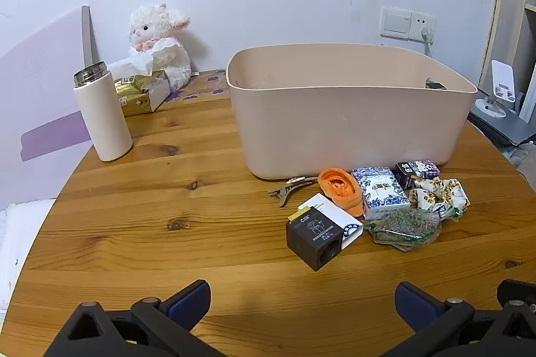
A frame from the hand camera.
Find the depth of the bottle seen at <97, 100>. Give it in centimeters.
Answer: 29.9
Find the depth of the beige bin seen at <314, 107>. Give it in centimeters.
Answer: 25.0
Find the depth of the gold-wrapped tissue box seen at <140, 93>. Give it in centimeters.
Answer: 45.9
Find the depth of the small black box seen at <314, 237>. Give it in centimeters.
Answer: 23.1
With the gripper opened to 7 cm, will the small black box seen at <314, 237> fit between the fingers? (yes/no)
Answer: Yes
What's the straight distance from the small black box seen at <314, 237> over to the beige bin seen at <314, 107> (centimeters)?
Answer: 12.0
